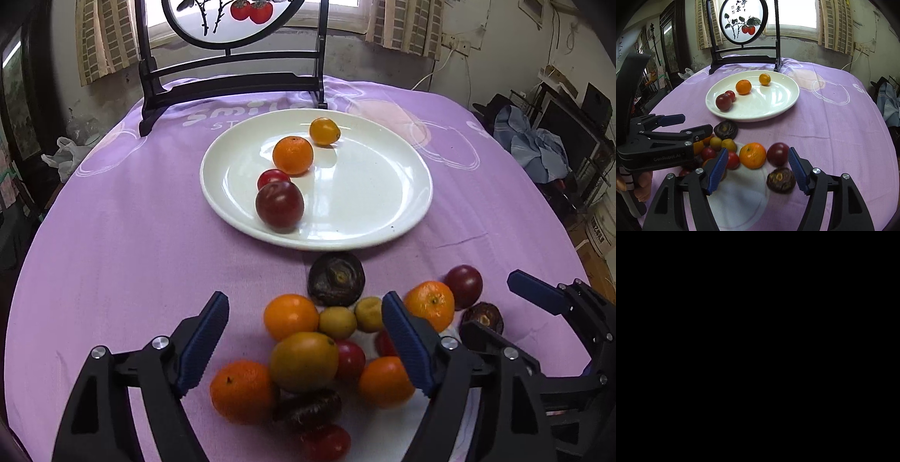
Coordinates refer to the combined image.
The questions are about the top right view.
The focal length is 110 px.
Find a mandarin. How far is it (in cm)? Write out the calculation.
Position in the image: (752, 155)
Endpoints: (738, 155), (766, 155)
Size in pixels = 766 - 738 = 28 px
Physical size ≈ 4.2 cm
Depth = focal length * physical size / size in pixels = 110 * 4.2 / 28 = 16.5 cm
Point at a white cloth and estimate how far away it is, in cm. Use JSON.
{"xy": [736, 195], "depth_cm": 13.6}
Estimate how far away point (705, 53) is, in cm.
111.9
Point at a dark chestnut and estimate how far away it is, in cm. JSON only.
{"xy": [781, 180], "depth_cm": 13.1}
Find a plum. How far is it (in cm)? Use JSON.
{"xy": [778, 154], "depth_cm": 15.1}
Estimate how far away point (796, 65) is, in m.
0.455
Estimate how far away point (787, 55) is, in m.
0.913
